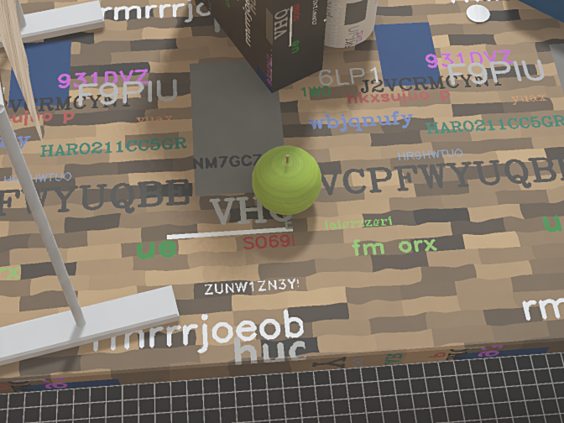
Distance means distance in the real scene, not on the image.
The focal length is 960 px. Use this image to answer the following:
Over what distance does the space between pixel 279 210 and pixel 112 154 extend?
178mm

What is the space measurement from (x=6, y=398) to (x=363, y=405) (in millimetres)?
612

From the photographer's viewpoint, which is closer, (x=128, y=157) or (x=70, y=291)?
(x=70, y=291)

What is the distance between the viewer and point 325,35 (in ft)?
3.142

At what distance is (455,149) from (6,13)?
43.6 cm

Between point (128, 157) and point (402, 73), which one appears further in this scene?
point (402, 73)

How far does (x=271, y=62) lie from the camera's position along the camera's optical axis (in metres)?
0.905

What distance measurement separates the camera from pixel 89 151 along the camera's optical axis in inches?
35.63

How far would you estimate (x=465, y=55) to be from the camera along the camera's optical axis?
0.973 metres

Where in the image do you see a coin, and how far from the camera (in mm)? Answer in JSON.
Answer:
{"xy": [477, 13], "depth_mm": 1000}

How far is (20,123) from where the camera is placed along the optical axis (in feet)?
3.021

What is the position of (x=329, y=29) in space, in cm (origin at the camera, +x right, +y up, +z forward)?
(4.7, 18.0, 94.8)

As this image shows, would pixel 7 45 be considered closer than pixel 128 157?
Yes

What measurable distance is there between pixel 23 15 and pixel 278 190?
33.6 cm

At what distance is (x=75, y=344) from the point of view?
0.797m

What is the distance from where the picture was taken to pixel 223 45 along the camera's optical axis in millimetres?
975

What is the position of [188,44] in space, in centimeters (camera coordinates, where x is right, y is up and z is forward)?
(-9.5, 16.9, 97.5)

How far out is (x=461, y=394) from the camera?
1.661m
